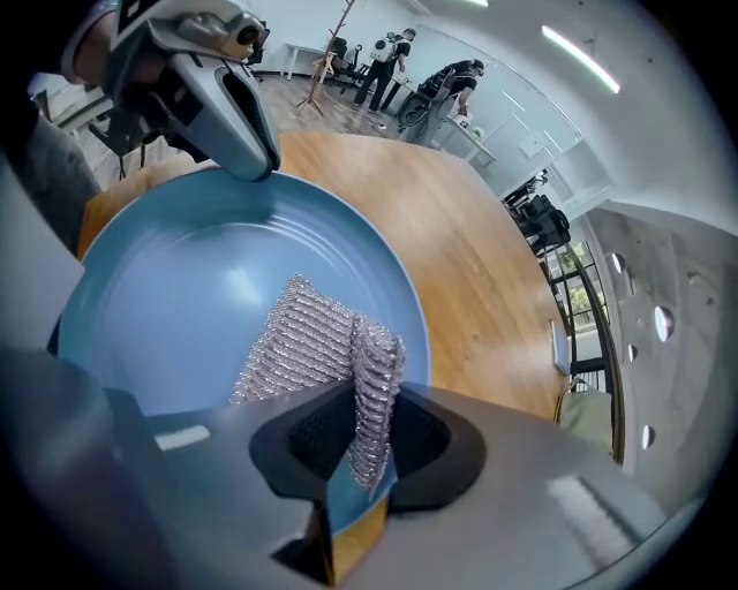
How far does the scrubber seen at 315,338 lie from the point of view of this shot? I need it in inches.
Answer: Around 4.5in.
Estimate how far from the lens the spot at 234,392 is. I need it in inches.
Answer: Maybe 3.4in.
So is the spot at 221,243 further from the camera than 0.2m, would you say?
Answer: no
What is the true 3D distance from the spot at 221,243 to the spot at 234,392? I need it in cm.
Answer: Looks like 10.4cm.
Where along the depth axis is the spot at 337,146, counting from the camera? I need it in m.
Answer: It's 0.212m away.
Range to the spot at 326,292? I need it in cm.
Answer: 12.5cm, roughly.
